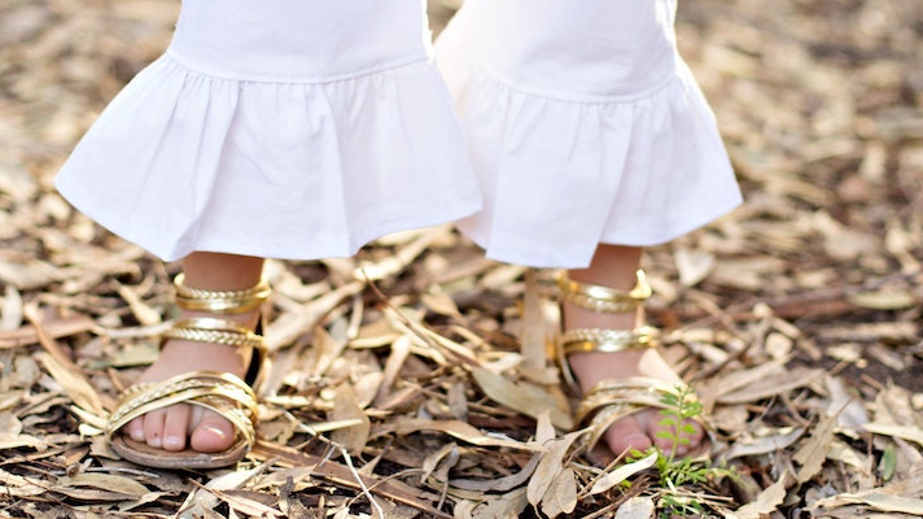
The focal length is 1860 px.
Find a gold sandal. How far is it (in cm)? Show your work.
Position in the image: (200, 383)
Edges: (157, 466), (262, 282)
Size in pixels = √((262 − 157)² + (466 − 282)²) = 212 px
Actual size ≈ 10.8 cm
Depth = focal length × actual size ÷ size in pixels = 1860 × 10.8 ÷ 212 = 94.8 cm
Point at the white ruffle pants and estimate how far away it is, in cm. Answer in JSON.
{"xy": [349, 3], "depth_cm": 91.0}
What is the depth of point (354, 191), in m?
0.937
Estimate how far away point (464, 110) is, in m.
0.993
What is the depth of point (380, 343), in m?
1.072
